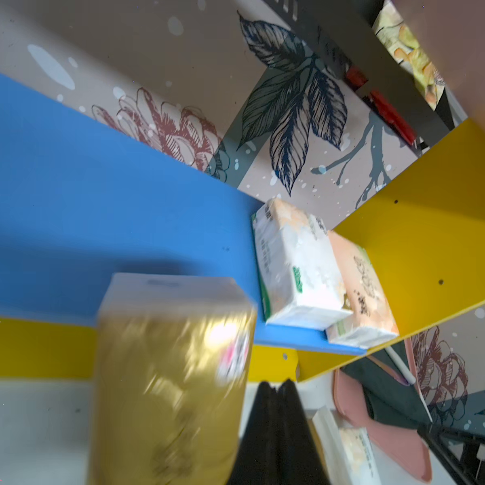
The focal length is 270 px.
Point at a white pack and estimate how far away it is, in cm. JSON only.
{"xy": [301, 281], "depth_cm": 27.3}
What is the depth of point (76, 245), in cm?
20.7
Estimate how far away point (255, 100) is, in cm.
52.6
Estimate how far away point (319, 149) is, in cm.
63.6
